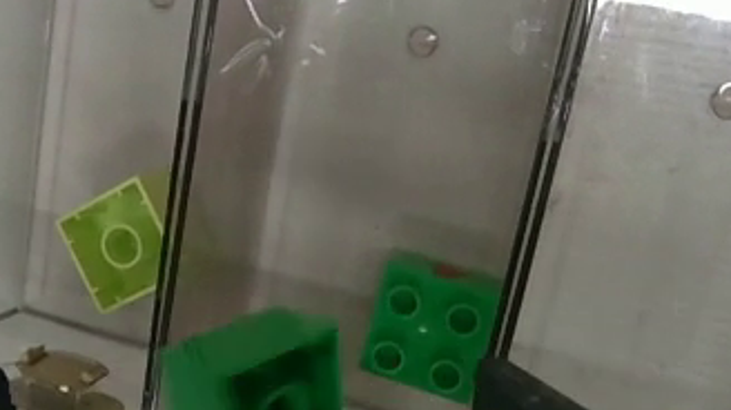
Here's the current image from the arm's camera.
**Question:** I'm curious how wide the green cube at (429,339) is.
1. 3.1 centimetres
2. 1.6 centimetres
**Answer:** 1

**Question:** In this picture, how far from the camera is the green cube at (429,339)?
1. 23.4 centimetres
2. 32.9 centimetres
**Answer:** 1

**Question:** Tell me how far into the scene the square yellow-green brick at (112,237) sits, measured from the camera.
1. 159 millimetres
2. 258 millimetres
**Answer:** 2

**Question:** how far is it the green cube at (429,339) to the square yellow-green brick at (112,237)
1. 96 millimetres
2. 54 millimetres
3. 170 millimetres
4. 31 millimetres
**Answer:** 1

